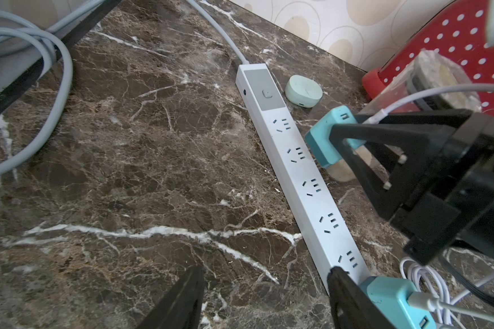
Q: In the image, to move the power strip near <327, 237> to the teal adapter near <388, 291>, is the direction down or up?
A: down
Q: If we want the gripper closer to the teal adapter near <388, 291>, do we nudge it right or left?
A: right
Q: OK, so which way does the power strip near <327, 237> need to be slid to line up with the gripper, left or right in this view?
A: left
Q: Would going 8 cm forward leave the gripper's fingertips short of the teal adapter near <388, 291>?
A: no
